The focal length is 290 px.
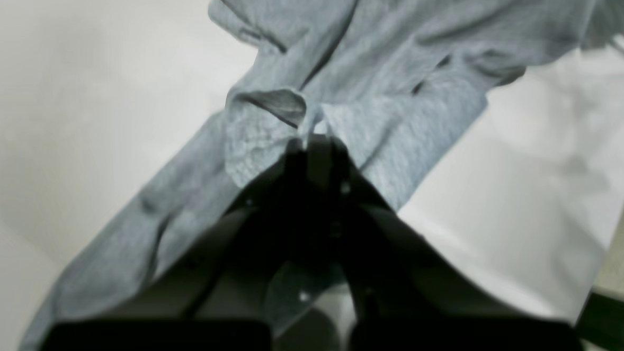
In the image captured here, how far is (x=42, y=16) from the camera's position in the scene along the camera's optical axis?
0.782 feet

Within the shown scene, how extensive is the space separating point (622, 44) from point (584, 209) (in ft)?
0.515

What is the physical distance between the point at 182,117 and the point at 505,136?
28.8cm

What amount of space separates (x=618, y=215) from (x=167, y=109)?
0.419 meters

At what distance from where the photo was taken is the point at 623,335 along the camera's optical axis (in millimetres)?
265

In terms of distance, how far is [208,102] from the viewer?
249mm

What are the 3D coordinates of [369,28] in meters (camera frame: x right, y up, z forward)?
(0.049, 0.126, 0.245)

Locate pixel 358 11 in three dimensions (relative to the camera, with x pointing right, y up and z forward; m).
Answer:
(0.040, 0.141, 0.246)

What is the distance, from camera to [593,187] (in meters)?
0.261

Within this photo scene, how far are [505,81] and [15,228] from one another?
441 millimetres

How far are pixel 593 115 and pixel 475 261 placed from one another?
17.4cm

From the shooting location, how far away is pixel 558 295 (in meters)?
0.262

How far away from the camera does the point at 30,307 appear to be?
237 mm

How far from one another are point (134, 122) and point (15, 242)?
0.141m

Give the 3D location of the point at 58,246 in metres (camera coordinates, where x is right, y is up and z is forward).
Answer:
(-0.213, -0.059, 0.237)

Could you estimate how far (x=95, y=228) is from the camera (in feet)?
0.787

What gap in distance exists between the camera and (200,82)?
24.9 centimetres

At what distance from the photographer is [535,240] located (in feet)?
0.855
